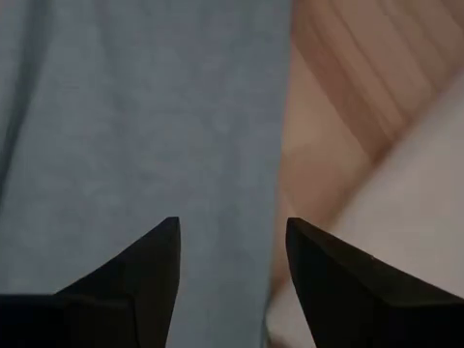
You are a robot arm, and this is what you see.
[request] In the end effector's frame, what displacement reaches the grey cloth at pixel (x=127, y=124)? Reply in plain English.
[reply] 6.5 centimetres left, 1.3 centimetres up and 12.0 centimetres forward, relative to the hand.
